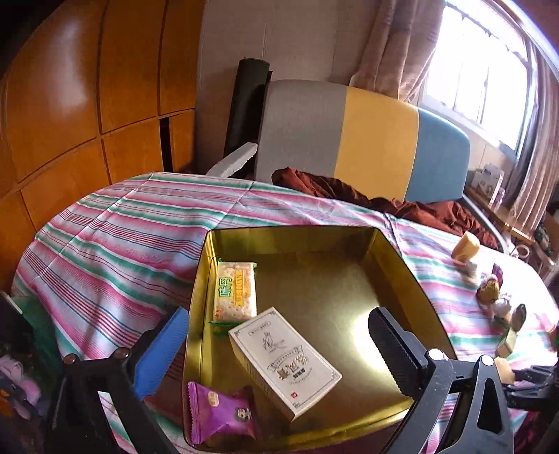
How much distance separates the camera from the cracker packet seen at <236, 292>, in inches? 10.0 in
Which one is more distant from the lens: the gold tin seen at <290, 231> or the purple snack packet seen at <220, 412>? the gold tin
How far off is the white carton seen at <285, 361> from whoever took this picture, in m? 0.157 m
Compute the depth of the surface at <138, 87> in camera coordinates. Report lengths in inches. 23.0 in
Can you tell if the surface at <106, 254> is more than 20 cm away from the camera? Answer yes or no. yes
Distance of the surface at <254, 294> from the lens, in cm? 26.0 cm
